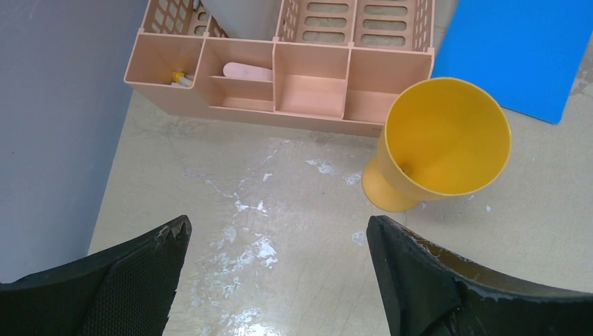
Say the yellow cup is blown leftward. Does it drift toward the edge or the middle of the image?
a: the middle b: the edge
a
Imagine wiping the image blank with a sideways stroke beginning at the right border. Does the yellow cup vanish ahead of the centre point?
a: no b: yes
b
